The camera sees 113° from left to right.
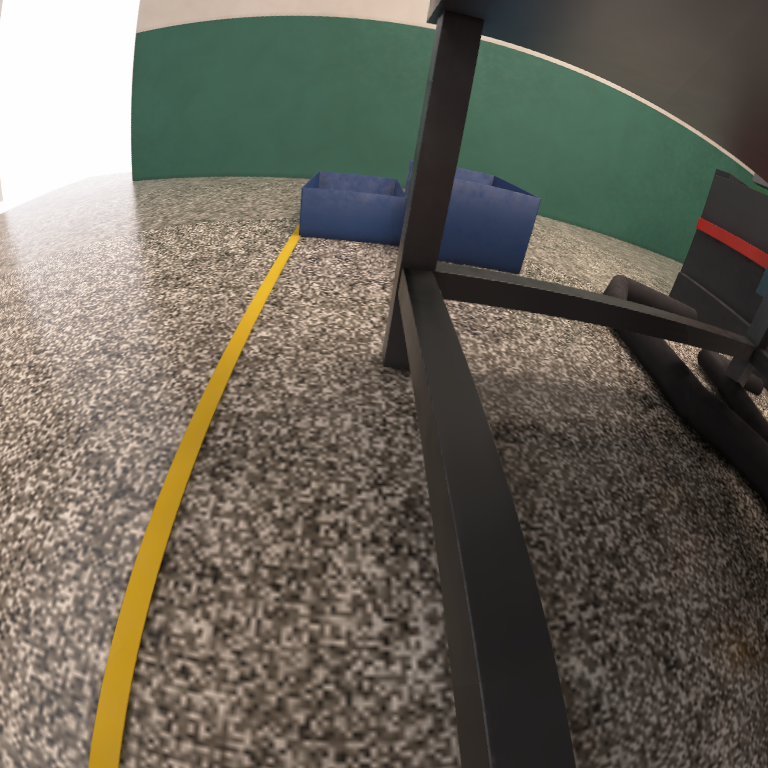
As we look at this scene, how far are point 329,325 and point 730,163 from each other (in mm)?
4859

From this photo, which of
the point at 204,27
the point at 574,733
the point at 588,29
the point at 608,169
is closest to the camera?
the point at 574,733

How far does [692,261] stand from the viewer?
1.75 meters

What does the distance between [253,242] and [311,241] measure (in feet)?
0.79

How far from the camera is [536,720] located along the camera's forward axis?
0.555 ft

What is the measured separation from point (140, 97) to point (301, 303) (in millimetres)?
3175

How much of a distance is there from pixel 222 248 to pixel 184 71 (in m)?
2.45

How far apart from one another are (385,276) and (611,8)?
1.09 metres

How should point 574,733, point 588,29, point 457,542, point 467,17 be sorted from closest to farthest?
point 457,542
point 574,733
point 588,29
point 467,17

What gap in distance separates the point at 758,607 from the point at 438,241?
99.8 centimetres

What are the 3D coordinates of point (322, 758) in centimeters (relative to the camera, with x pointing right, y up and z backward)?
(-6.7, -40.8, -27.9)

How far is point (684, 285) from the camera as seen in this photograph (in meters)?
1.77

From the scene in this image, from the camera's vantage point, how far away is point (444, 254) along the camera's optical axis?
4.935ft

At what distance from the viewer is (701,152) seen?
2567mm

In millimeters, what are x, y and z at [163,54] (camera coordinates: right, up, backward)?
(-1854, 2771, -2046)

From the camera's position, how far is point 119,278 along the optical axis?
1.09 m

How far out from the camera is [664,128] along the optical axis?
2489 millimetres

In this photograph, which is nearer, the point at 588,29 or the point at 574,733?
the point at 574,733

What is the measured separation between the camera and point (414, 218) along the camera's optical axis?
0.67 m

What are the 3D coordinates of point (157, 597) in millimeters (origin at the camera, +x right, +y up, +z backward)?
(-296, -279, -395)

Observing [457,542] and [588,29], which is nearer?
[457,542]

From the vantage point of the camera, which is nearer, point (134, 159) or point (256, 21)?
point (256, 21)

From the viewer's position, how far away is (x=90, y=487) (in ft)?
1.62
